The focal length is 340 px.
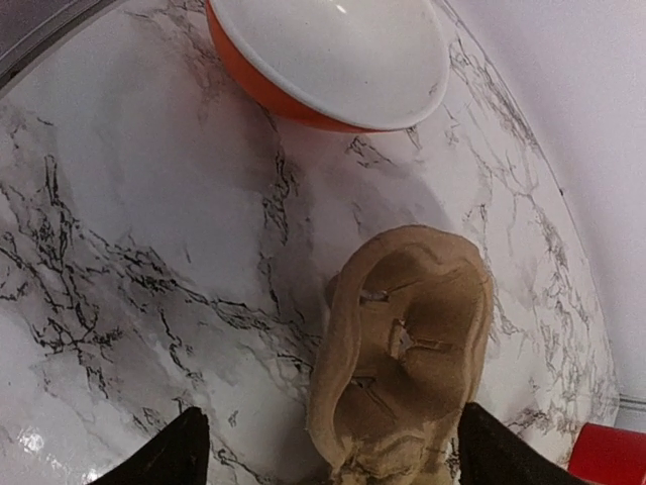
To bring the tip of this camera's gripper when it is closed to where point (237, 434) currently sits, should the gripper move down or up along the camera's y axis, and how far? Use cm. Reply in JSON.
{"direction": "down", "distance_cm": 3.2}

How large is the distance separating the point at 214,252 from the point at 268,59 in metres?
0.094

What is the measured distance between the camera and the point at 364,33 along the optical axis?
0.154m

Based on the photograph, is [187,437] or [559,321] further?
[559,321]

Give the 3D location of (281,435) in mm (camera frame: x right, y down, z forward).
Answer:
(-23, 91, 148)

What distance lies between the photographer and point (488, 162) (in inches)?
9.85

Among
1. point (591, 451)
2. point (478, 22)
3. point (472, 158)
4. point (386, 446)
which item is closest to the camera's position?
point (386, 446)

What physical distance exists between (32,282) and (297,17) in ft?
0.562

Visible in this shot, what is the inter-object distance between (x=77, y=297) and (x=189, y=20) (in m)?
0.137

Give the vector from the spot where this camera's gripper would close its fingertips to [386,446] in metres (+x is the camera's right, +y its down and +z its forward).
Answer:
(0.024, 0.032, 0.037)

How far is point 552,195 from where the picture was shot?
32.5 centimetres

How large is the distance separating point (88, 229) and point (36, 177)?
3.3 centimetres

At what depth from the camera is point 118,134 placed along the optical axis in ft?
0.388

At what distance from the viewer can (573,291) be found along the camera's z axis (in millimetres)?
350

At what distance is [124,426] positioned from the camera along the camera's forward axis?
0.366ft

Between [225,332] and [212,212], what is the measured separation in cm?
5.2

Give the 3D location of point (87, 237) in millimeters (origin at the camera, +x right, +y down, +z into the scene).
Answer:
(-95, -4, 111)

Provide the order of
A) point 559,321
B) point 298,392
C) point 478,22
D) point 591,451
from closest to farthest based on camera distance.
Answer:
point 298,392 < point 478,22 < point 559,321 < point 591,451

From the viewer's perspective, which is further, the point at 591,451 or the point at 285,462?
the point at 591,451

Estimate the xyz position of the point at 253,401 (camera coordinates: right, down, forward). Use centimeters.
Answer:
(-3.4, 7.0, 14.3)

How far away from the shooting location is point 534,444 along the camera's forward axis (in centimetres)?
29.5

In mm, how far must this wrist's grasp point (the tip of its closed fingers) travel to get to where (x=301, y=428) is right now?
72

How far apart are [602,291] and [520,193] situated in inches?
14.12

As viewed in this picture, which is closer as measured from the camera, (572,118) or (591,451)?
(572,118)

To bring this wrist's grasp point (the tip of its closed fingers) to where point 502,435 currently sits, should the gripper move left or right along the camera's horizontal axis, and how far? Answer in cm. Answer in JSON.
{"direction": "right", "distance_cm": 4.2}

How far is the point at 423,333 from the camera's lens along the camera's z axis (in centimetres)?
17.9

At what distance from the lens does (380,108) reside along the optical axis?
0.436 ft
